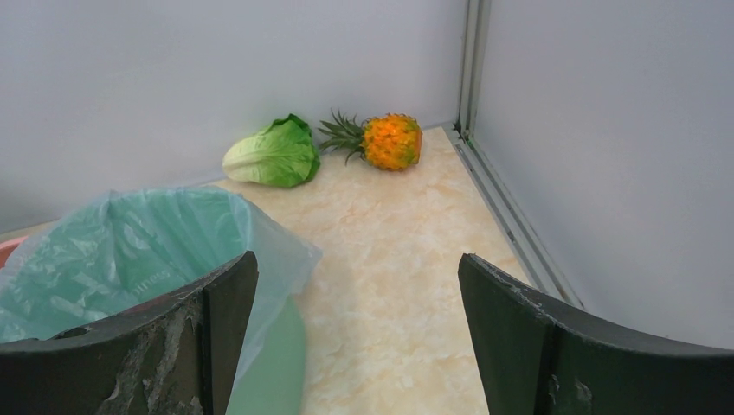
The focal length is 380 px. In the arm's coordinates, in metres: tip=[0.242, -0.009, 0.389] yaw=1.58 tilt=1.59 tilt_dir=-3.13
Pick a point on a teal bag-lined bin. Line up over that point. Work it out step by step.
Teal bag-lined bin: pixel (146, 238)
Going straight down, the gripper lands: below the image
Gap right in the image ≈ -0.249 m
Gap up in the image ≈ 0.152 m
Image right, in the arm's axes = (cos(yaw), sin(yaw)) = (cos(1.58), sin(1.58)) = (-0.009, 1.000)
Image up, in the arm's axes = (-sin(yaw), cos(yaw)) = (-1.000, -0.009)
Move = gap right · image right + gap up · image up = -0.249 · (-0.009, 1.000) + 0.152 · (-1.000, -0.009) = (-0.150, -0.250) m
Goal = tip + move = (0.242, -0.009) + (-0.150, -0.250) = (0.092, -0.259) m
Length of the move = √((-0.150)² + (-0.250)²) = 0.292 m
Lined up before the move (within 0.02 m)? 0.292 ≥ 0.02, so no
